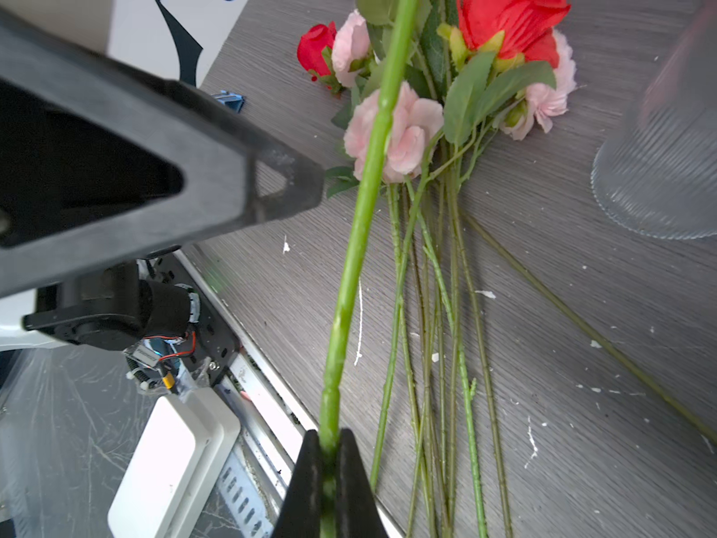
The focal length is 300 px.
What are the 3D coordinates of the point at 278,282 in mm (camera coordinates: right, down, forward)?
(-92, 15, 333)

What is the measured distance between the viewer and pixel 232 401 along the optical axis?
321mm

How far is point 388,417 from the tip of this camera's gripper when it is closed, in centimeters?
18.2

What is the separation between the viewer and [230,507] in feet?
0.962

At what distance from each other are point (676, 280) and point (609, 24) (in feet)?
0.636

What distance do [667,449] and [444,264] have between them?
167 mm

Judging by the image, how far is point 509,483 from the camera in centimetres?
22.1

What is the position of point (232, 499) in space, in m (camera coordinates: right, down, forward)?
(-0.129, 0.220, 0.294)

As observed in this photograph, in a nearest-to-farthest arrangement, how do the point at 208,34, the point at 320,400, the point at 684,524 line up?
the point at 684,524 → the point at 320,400 → the point at 208,34

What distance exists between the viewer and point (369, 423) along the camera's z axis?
26.4 centimetres

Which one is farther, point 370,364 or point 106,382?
point 106,382

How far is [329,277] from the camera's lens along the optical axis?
0.309 metres

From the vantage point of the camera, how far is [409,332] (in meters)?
0.267

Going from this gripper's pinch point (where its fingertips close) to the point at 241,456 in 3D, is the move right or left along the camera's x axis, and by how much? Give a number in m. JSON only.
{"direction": "left", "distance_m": 0.111}

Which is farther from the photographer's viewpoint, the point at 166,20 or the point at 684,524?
the point at 166,20

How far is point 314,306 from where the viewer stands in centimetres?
30.9

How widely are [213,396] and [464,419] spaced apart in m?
0.250

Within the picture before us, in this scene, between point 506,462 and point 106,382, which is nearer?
point 506,462

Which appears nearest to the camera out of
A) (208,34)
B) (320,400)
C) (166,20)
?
(320,400)

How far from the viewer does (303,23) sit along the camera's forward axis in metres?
0.403

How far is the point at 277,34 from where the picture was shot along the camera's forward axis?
1.377 feet

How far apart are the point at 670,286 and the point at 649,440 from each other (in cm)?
9.1

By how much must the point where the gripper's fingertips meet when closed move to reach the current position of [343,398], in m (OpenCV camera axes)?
(-0.004, 0.061, 0.184)

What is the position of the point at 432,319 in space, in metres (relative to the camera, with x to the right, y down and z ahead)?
(0.061, 0.040, 0.262)

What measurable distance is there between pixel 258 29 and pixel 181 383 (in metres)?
0.479

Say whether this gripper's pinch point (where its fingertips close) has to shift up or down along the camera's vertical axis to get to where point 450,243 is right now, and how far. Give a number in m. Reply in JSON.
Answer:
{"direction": "up", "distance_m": 0.072}

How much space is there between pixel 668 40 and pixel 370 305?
0.287 meters
